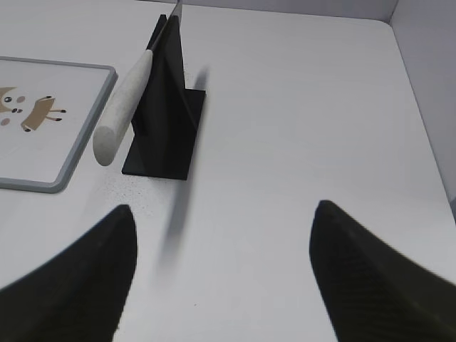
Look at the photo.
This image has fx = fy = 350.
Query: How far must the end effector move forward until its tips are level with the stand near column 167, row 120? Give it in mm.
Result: Still 292 millimetres.
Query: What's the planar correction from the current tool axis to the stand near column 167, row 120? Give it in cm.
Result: Go 6.3 centimetres to the left and 5.6 centimetres down.
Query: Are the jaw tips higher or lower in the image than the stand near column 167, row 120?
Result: The jaw tips are lower in the image.
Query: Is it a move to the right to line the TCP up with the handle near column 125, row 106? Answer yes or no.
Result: no
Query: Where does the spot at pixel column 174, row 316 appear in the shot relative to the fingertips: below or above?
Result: The spot at pixel column 174, row 316 appears below the fingertips in the shot.
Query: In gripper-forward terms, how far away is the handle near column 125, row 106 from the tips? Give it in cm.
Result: I'd say 17.8 centimetres.
